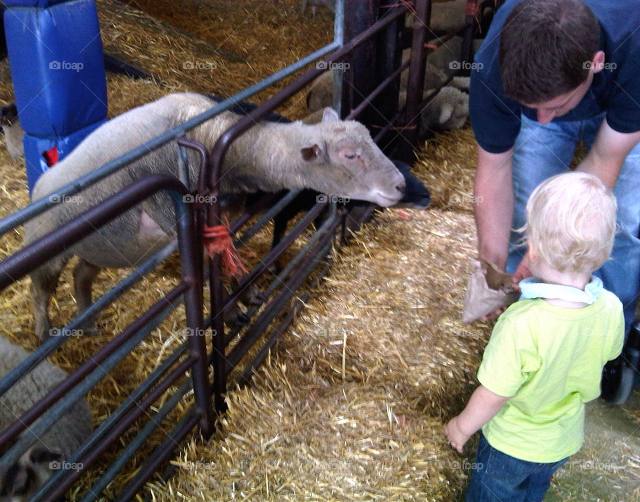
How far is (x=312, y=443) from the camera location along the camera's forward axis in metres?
2.37

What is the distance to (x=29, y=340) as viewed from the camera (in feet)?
10.7

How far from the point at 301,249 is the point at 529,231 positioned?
2075mm

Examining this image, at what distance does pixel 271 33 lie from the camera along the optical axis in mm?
7824

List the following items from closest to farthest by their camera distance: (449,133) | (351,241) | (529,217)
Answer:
1. (529,217)
2. (351,241)
3. (449,133)

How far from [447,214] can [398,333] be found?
143 centimetres

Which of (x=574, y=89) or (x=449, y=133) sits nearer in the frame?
(x=574, y=89)

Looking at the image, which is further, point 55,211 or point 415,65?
point 415,65

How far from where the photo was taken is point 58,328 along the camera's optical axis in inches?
127

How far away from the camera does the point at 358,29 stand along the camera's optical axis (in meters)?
3.86

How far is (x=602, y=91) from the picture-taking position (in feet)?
7.37

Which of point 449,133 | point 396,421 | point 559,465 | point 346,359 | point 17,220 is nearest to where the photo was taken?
point 17,220

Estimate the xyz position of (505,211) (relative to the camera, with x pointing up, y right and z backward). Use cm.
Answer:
(17, 80, -253)

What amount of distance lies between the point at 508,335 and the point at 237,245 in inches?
51.7

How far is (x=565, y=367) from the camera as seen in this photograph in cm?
177

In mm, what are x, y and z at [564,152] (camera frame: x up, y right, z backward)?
(455, 1126, -2711)

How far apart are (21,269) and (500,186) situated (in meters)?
1.85

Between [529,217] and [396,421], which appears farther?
[396,421]

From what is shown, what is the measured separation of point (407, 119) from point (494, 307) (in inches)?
100

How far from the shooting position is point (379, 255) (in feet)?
12.3

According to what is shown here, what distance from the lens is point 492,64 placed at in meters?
2.25

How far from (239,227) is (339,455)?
1.03 m

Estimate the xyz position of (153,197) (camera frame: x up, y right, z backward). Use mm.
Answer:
(240, -748, -2646)
